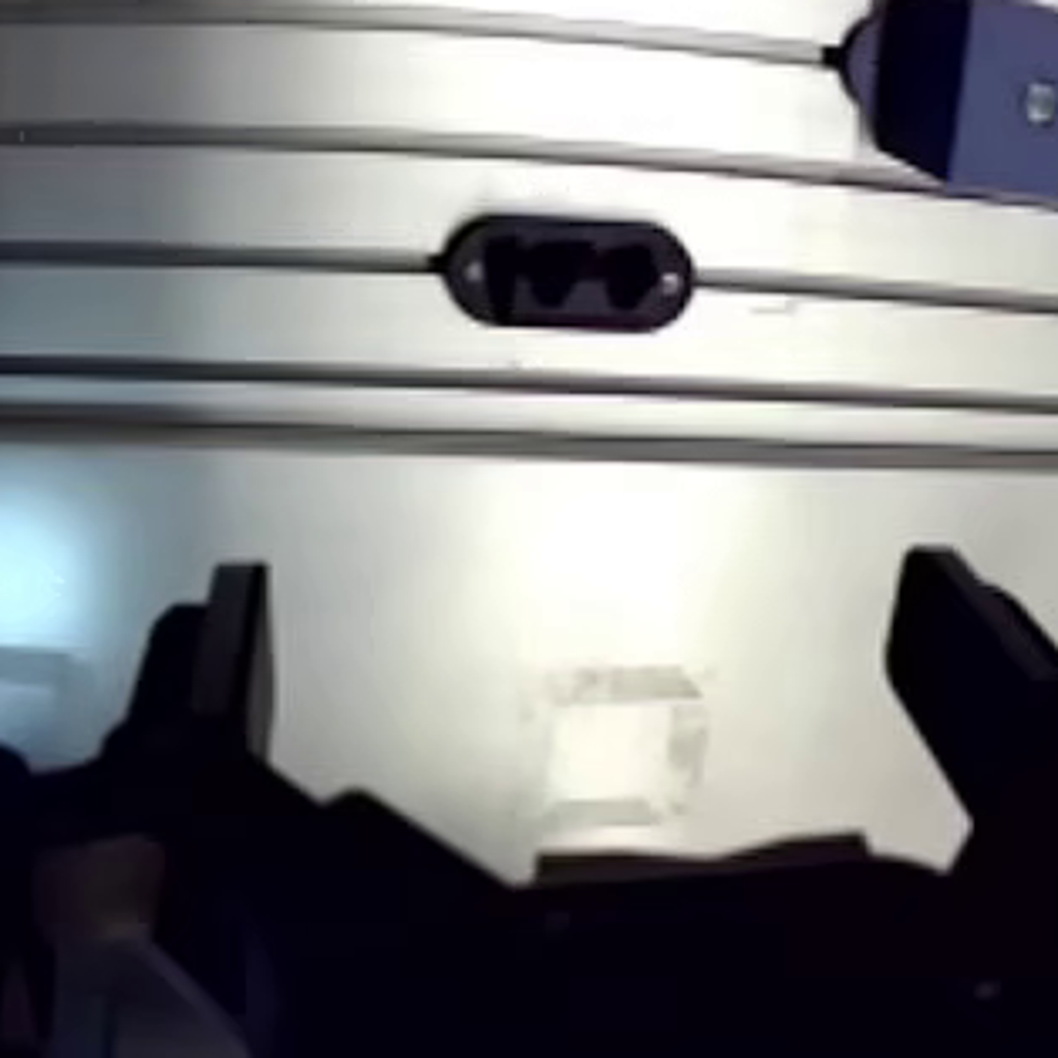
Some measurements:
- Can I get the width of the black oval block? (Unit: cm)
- approx. 4.6cm
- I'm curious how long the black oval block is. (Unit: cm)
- approx. 11.0cm
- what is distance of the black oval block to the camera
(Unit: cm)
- approx. 51.2cm
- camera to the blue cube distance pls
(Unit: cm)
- approx. 43.2cm
